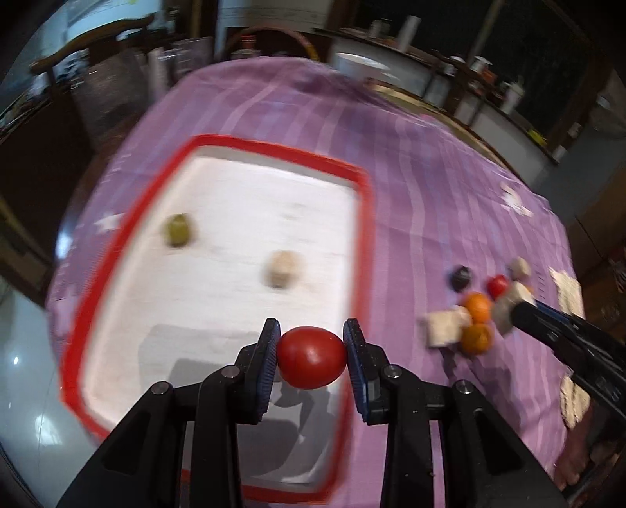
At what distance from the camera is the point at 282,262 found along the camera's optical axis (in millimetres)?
170

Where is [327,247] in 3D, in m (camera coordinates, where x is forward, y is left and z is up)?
(0.217, -0.014, 0.014)

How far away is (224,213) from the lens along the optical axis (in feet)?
0.699

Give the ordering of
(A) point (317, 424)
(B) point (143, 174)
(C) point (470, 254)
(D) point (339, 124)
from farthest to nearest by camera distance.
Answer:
(D) point (339, 124) > (C) point (470, 254) > (B) point (143, 174) > (A) point (317, 424)

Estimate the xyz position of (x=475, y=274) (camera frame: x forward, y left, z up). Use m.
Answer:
(0.243, -0.197, -0.014)

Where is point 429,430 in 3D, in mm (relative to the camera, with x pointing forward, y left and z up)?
(49, -33, -47)

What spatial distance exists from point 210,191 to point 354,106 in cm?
34.6

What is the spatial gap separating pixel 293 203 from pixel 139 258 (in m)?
0.158

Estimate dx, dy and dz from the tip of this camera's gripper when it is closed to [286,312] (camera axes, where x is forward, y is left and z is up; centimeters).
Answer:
(4.9, 1.9, -0.3)

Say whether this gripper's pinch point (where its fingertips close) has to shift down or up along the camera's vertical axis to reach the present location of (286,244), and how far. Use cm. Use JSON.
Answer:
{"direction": "up", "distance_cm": 5.2}

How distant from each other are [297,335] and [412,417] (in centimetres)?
6.4

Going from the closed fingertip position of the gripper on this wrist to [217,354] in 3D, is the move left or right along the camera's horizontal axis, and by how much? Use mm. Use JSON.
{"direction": "left", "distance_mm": 67}

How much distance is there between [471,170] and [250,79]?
45.6 centimetres

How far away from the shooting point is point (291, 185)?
24.8cm

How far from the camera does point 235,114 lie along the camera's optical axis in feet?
0.881

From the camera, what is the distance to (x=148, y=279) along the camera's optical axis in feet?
0.547

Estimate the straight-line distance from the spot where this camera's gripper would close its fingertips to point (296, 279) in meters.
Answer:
0.069

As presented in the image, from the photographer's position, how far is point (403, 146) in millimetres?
352

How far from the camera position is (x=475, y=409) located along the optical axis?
0.171 feet

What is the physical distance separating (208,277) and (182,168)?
0.453 ft

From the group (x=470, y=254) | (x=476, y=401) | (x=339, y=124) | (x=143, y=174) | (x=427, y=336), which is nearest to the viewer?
(x=476, y=401)

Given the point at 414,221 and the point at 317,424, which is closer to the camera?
the point at 317,424

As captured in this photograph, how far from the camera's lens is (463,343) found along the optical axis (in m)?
0.182

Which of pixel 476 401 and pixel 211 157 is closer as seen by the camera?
pixel 476 401

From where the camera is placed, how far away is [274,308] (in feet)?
0.589

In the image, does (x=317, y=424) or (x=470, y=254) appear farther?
(x=470, y=254)
